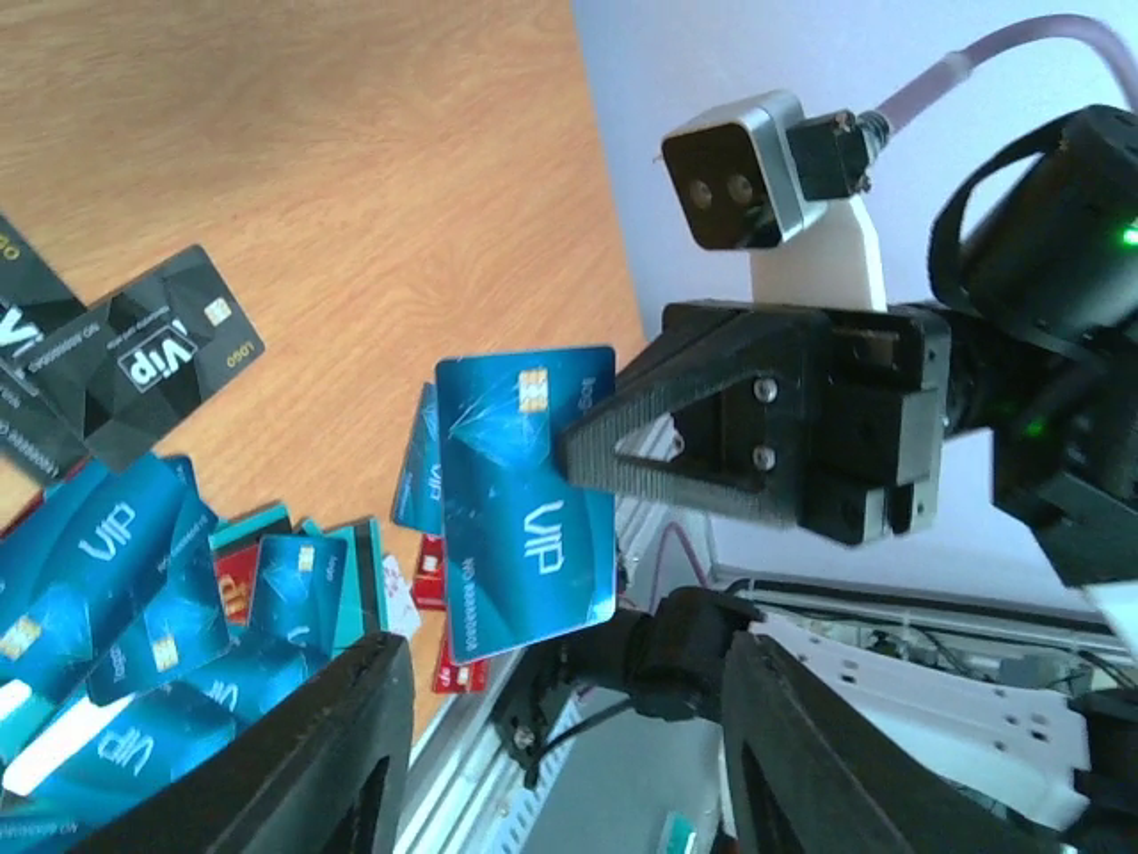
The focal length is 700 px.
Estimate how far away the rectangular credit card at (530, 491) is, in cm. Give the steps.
Actual span ≈ 8.3 cm
Endpoints: (524, 352), (538, 642)
Span in pixels = sqrt((538 - 524)^2 + (642 - 352)^2) = 290 px
Depth = focal length * actual span / span in pixels = 700 * 8.3 / 290 = 20.0 cm
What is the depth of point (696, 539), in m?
0.813
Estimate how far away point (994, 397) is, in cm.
24.6
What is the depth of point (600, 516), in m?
0.202
